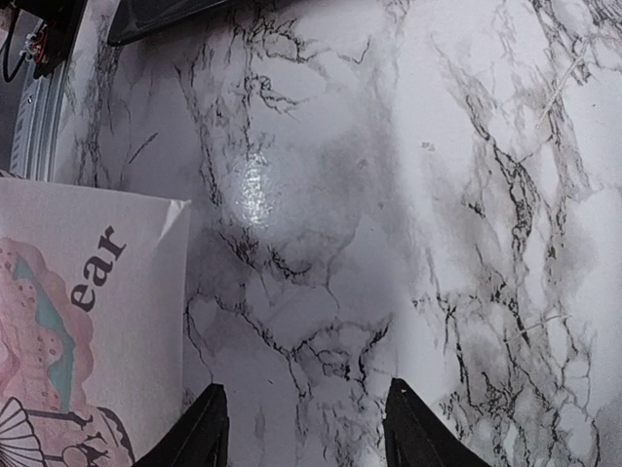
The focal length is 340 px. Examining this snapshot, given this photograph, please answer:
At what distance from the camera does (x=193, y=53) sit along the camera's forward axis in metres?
0.175

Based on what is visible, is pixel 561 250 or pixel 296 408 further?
pixel 296 408

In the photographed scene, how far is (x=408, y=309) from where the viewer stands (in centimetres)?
12.7

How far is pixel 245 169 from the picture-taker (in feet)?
0.512

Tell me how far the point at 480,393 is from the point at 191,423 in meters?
0.109

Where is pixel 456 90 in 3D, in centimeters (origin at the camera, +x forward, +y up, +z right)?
(12.5, 6.1, 6.2)

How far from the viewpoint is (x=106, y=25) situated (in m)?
0.218

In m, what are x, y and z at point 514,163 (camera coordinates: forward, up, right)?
(0.116, 0.028, 0.082)

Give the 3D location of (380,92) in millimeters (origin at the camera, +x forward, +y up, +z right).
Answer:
(136, 62, 31)

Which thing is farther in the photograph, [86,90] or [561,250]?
[86,90]

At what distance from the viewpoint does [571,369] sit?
102mm

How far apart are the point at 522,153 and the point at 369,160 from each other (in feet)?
0.211

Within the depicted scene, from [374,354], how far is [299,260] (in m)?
0.051

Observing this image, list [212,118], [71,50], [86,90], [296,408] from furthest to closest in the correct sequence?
1. [71,50]
2. [86,90]
3. [212,118]
4. [296,408]

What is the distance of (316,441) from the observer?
0.445ft

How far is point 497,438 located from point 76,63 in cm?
39.9

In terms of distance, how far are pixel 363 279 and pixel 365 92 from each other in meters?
0.081

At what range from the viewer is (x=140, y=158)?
0.597 ft

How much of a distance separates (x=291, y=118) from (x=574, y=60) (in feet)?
0.454

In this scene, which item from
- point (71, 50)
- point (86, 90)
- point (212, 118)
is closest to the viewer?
point (212, 118)

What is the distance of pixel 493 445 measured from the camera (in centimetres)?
10.9

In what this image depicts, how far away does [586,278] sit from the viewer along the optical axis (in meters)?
0.103

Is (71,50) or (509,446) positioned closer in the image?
(509,446)
